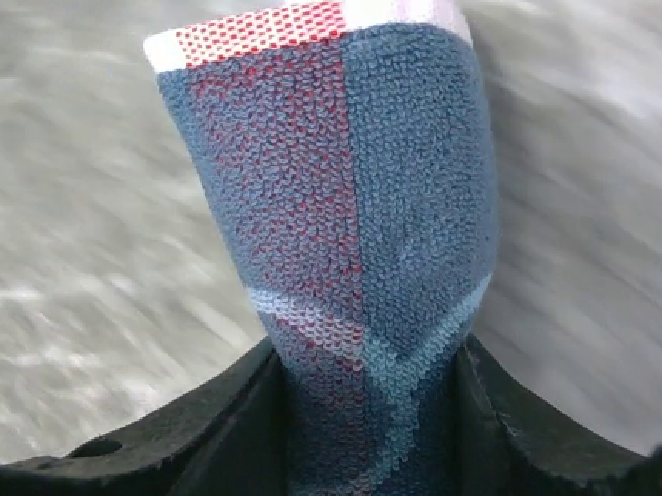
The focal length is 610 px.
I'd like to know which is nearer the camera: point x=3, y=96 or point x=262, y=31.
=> point x=262, y=31
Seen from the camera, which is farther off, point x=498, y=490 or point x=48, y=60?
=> point x=48, y=60
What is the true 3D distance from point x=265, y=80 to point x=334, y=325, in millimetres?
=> 43
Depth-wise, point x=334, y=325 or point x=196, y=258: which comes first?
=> point x=334, y=325
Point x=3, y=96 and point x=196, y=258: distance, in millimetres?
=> 82
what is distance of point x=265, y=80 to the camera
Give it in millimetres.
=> 97
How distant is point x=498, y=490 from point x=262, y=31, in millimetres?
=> 74
